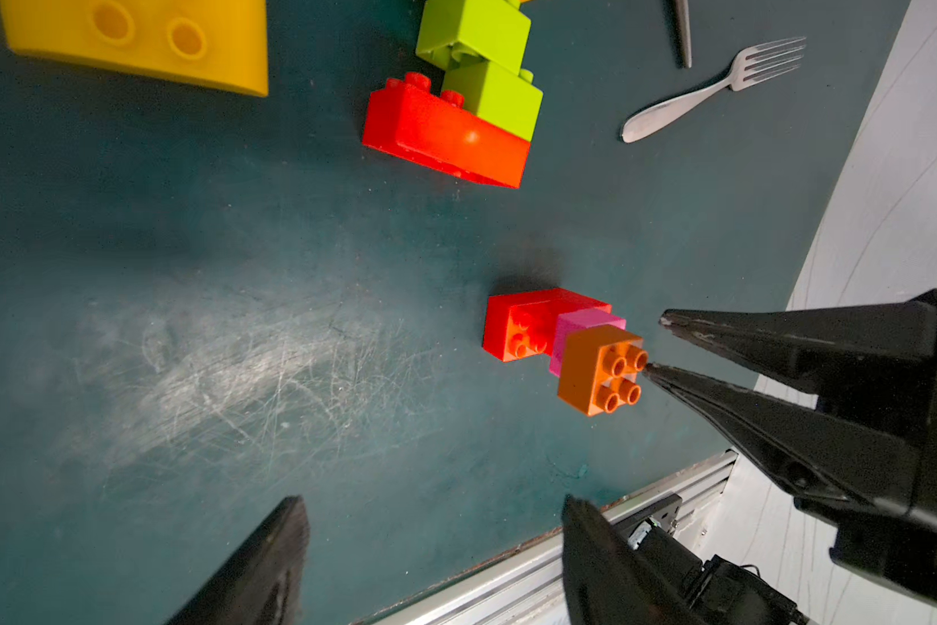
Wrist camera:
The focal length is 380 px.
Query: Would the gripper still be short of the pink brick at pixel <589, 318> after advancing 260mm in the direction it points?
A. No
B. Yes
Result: A.
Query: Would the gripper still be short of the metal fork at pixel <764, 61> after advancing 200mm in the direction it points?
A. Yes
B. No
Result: A.
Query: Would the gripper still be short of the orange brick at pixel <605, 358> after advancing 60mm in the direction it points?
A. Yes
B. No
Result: A.
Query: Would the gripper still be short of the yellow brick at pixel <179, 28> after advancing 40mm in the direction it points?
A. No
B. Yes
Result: B.
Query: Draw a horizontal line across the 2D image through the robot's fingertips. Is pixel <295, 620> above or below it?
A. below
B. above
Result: A.
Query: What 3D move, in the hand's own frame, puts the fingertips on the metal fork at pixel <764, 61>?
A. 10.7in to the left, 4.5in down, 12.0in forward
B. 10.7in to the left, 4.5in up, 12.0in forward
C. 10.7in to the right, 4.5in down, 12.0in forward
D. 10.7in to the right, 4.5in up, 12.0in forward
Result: D.
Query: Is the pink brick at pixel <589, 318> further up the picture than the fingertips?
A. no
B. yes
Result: B.
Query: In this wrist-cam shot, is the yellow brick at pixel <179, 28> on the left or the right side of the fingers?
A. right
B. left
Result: B.
